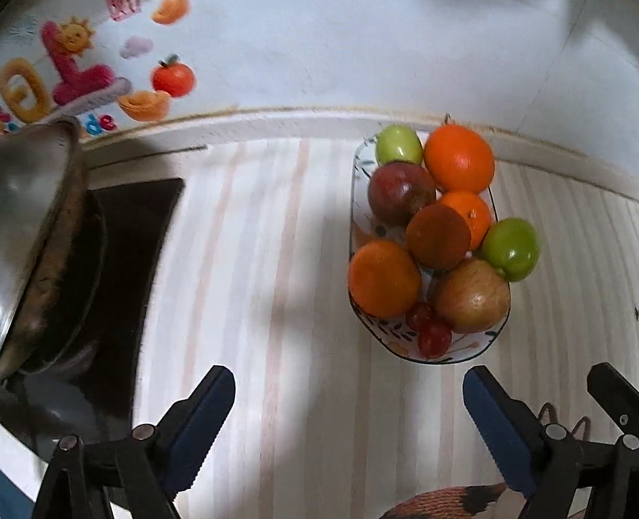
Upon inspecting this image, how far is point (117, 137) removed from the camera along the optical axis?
14.07 inches

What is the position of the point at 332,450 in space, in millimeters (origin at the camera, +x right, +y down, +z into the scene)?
(8, 162, 220)

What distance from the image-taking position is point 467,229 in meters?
0.225

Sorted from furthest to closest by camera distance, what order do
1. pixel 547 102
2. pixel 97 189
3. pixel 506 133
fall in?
pixel 97 189
pixel 506 133
pixel 547 102

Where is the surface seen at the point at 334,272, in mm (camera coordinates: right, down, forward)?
(14, 13, 292)

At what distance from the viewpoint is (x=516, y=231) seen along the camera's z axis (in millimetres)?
219

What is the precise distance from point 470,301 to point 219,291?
0.229 metres

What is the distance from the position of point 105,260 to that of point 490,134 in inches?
19.97

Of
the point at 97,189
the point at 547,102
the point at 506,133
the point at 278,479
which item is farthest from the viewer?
the point at 97,189

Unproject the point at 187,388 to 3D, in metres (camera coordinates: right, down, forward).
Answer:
(-0.127, 0.118, 0.248)

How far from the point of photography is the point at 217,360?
0.259 metres

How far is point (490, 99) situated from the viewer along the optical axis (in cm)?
28.6

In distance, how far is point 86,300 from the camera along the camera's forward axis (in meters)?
0.230

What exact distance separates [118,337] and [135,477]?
0.913 ft

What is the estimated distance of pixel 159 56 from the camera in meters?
0.255

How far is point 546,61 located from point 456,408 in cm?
38.4

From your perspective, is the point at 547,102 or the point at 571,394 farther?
the point at 547,102

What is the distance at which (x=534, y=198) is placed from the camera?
0.327 meters

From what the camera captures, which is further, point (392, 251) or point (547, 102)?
point (547, 102)

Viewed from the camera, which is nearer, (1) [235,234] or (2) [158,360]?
(2) [158,360]

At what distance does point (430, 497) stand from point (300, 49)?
1.488ft

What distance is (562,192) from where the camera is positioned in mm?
332

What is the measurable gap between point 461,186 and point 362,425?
246 millimetres
